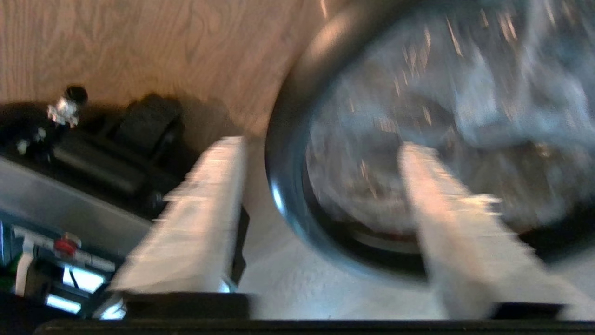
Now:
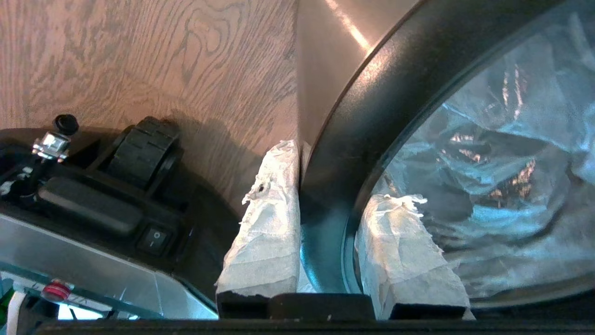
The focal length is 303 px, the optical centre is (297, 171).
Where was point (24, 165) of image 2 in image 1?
[39, 128]
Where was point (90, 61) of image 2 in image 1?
[98, 39]
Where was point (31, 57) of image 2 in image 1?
[43, 34]
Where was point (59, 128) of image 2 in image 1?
[71, 97]
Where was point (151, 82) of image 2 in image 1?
[156, 61]
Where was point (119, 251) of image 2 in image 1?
[125, 208]
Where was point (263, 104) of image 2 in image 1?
[261, 85]
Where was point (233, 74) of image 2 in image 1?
[233, 54]
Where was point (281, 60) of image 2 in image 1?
[278, 43]
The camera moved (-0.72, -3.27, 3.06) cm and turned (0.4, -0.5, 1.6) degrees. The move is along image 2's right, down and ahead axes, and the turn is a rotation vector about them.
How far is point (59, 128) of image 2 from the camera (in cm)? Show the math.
Match in image 1: (71, 97)
Lens distortion: small
Without the rotation = (71, 97) rotated by (-0.4, 0.5, -1.6) degrees = (74, 106)
Parallax in y = 106 − 128 = -22 px
Pixels from centre = 106 − 171 = -65 px
Depth = (focal length × move down − pixels from centre × move ahead) ÷ parallax = (303 × (-3.27) − (-65) × 3.06) ÷ (-22) = (-990.81 − (-198.9)) ÷ (-22) = -791.91 ÷ (-22) = 36.0 cm
